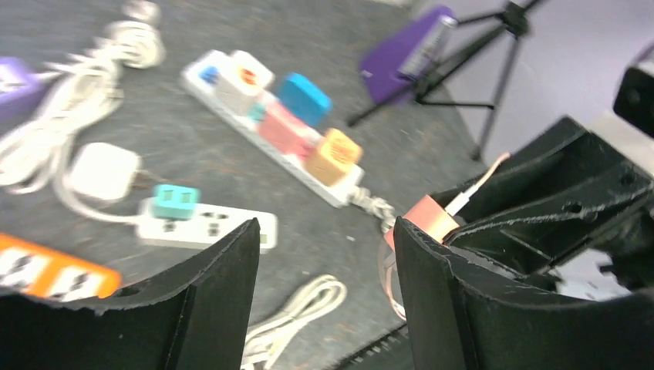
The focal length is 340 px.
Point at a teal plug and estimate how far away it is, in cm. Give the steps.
Pixel: (174, 202)
Edges: (153, 199), (195, 205)
Size in the image = √((195 − 153)² + (205 − 199)²) = 42 px
Real size ≈ 4.2 cm
Distance from the camera = focal length × real size / size in the image = 340 × 4.2 / 42 = 34.0 cm
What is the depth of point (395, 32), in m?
0.837
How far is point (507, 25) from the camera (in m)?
0.535
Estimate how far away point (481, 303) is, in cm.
6.5
